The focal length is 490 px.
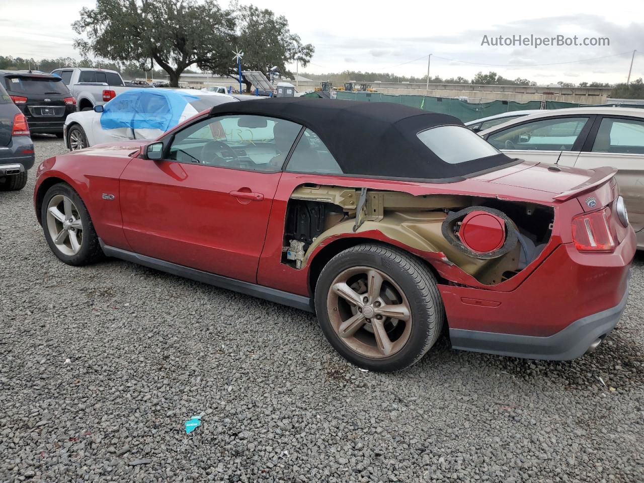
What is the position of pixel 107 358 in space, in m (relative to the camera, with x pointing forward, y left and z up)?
(3.02, 1.32, -0.72)

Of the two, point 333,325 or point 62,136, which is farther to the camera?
point 62,136

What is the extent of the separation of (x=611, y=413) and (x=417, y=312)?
1.16 m

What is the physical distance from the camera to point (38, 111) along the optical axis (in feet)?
41.3

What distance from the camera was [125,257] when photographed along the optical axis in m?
4.19

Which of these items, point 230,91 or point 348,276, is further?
point 230,91

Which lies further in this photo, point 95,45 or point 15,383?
point 95,45

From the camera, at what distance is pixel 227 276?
3570 mm

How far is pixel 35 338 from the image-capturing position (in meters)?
3.22

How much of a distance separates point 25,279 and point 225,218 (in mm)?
2080

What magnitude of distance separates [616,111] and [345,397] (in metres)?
4.32

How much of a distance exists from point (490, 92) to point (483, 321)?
67.5 meters

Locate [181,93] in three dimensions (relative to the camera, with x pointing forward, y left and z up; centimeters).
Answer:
(834, 239, 252)

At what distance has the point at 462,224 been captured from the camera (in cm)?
255

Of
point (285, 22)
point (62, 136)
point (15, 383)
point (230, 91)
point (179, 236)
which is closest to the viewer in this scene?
point (15, 383)

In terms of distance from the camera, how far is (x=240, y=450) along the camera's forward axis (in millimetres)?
2295

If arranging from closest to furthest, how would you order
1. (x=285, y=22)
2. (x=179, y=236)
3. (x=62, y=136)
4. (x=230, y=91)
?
(x=179, y=236) < (x=62, y=136) < (x=230, y=91) < (x=285, y=22)

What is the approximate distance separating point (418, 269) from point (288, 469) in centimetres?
120

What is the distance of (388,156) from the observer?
9.48 feet

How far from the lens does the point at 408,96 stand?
25484mm

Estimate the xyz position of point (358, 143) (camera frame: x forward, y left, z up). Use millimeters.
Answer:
(2994, -223, 600)

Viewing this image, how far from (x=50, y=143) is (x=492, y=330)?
1383cm

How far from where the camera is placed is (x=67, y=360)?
297cm
